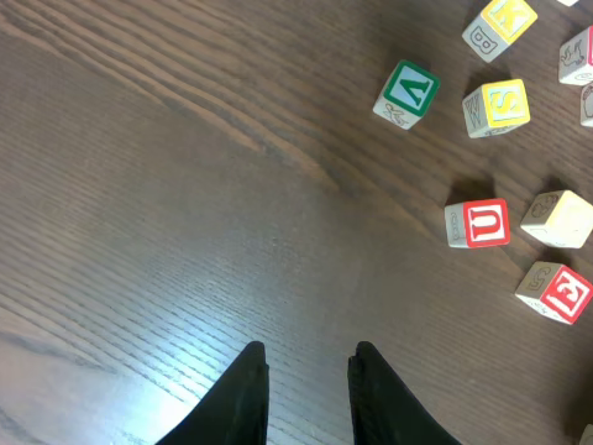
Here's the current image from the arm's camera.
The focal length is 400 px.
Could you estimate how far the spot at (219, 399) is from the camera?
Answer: Approximately 2.6 in.
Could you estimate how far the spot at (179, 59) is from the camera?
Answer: Approximately 11.4 in.
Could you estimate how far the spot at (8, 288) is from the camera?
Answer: Approximately 11.0 in.
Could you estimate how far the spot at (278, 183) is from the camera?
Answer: Approximately 11.3 in.
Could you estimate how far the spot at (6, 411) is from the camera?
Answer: Approximately 10.8 in.
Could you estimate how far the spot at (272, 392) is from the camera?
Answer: Approximately 11.1 in.
